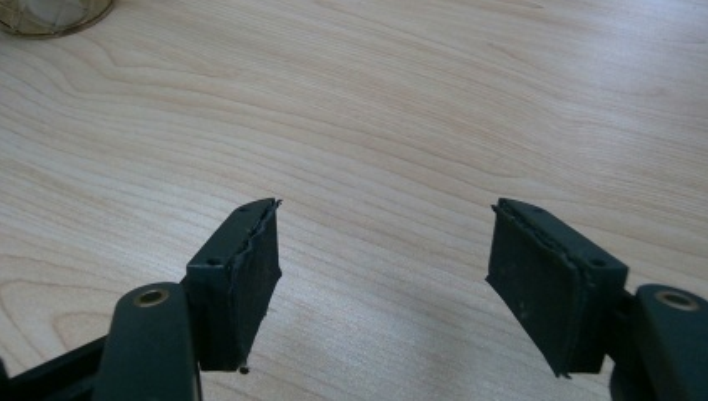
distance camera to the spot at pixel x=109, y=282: 13.4 cm
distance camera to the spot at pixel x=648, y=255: 14.4 cm
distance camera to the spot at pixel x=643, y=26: 23.1 cm
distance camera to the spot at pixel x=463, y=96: 19.2 cm
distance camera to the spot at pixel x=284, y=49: 21.2 cm
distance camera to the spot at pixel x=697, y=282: 13.8 cm
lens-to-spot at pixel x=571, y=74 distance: 20.4 cm
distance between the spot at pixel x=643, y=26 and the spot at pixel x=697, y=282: 17.9 cm
